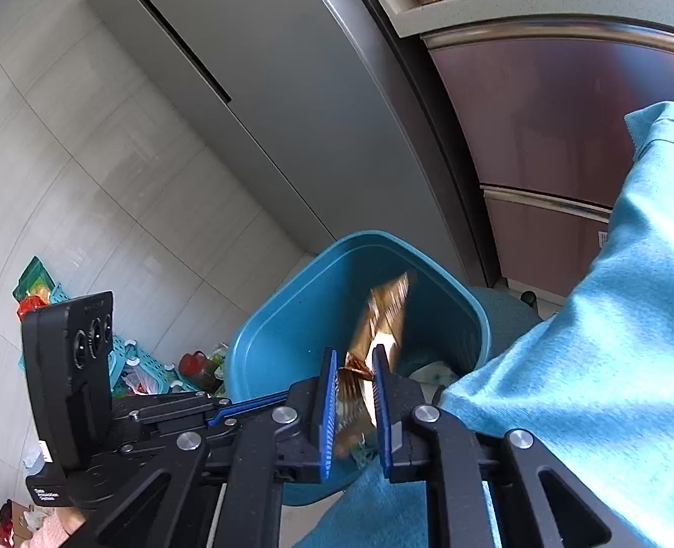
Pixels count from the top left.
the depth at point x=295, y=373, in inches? approximately 13.3 in
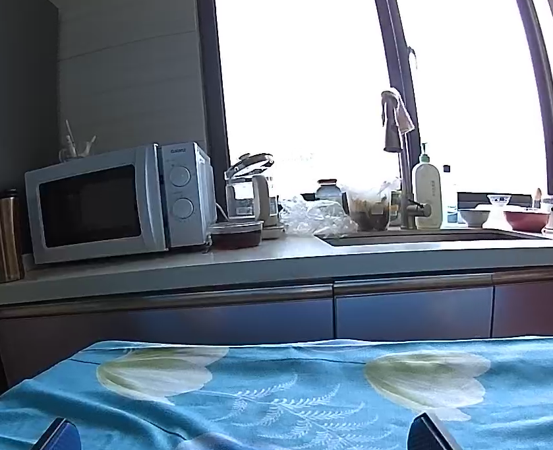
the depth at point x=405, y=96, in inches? approximately 55.8 in
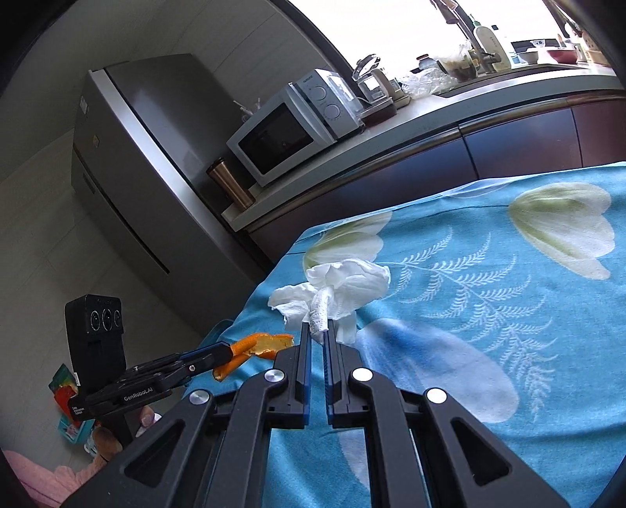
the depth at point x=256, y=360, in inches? approximately 10.9 in
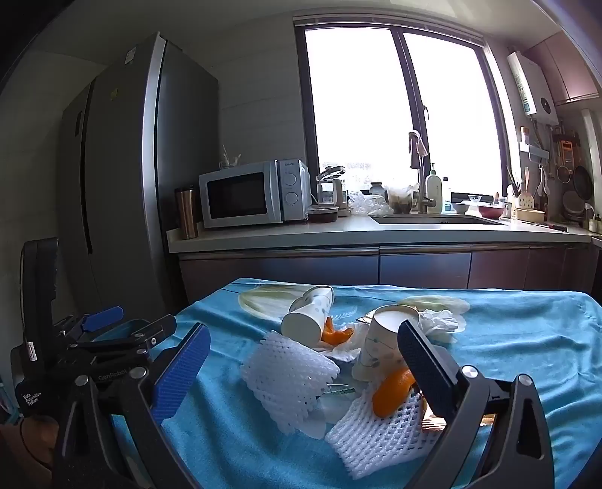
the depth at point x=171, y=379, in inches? approximately 2.7 in
